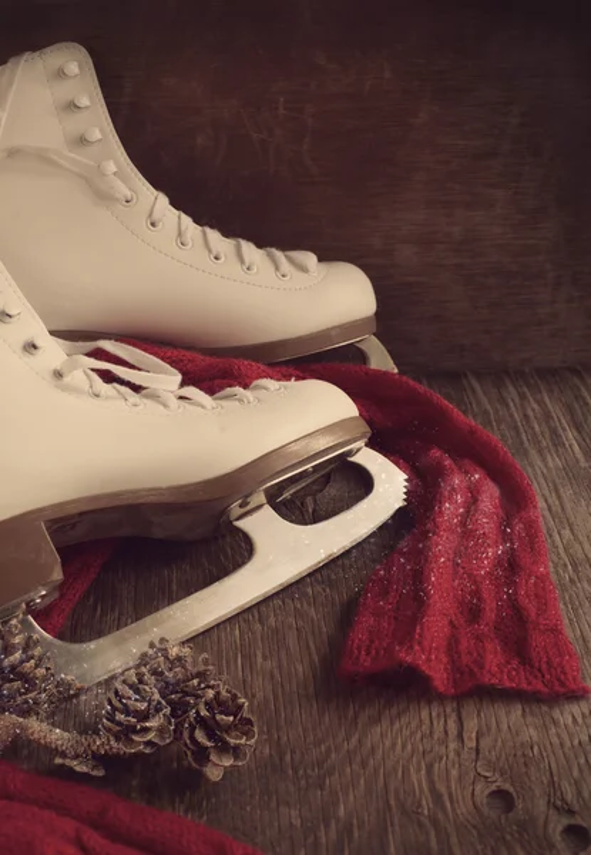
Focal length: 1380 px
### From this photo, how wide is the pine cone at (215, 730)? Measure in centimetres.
Something like 3.5 centimeters.

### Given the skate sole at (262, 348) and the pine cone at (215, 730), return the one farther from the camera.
It would be the skate sole.

